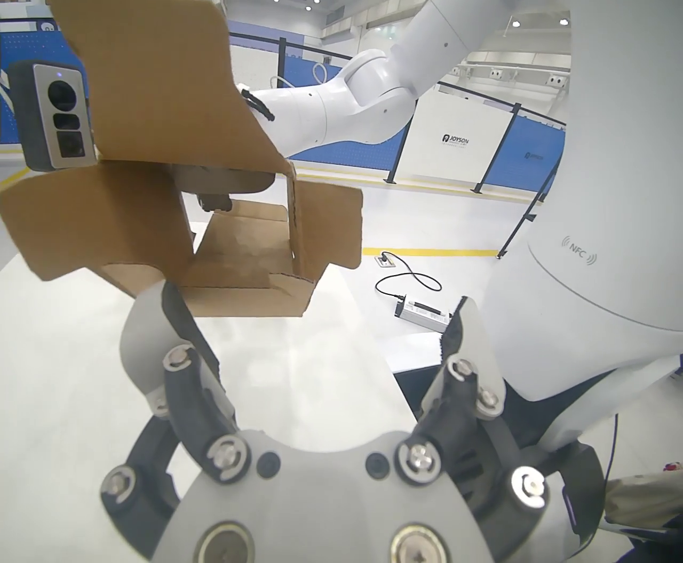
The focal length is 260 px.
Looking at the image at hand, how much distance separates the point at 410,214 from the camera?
101.84 inches

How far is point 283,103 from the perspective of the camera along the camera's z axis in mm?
297

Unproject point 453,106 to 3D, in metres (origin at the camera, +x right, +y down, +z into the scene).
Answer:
(1.491, -2.113, 2.886)

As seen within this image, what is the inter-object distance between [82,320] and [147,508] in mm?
414

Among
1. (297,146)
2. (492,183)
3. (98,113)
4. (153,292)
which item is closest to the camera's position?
(98,113)

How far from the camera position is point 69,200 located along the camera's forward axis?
0.271 ft

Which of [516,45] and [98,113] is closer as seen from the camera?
[98,113]

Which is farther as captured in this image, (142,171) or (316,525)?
(142,171)

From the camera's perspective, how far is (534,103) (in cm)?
375.4

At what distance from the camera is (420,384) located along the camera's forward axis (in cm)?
69.4

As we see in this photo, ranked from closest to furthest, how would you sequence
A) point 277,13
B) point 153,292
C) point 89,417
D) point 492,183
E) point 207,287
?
point 153,292 → point 207,287 → point 89,417 → point 492,183 → point 277,13

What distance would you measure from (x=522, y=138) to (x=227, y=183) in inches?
177.44

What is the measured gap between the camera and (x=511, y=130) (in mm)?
3137

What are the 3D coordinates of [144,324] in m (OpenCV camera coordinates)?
(-0.060, 0.013, 0.082)

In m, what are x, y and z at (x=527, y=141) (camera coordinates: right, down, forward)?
(2.716, -1.954, 3.267)

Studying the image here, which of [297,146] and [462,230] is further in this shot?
[462,230]

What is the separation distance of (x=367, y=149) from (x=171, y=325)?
3.470m

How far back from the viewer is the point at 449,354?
9.3cm

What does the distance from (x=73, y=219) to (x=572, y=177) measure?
38.5cm

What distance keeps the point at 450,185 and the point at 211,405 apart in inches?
166.71

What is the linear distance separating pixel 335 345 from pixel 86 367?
32.4 centimetres

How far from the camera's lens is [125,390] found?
0.925ft

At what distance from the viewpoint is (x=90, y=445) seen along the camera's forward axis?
0.232 metres
